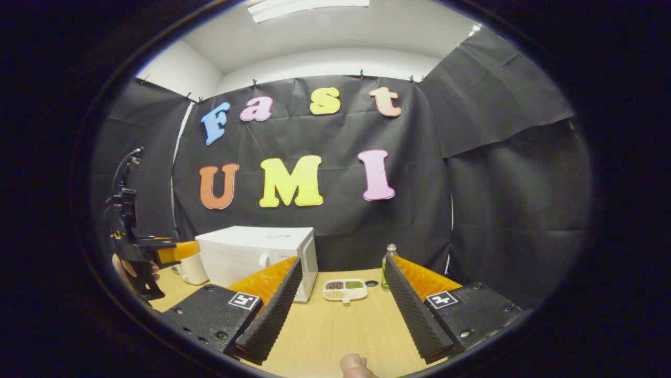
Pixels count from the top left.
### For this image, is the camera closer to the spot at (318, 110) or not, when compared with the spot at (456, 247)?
Nope

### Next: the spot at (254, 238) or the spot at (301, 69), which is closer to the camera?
spot at (254, 238)

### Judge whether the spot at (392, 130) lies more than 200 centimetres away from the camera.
Nope

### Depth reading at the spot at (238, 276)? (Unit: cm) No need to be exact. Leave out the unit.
44

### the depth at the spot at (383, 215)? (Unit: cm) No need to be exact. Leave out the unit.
84

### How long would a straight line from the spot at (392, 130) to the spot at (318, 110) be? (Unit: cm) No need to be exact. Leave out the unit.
47

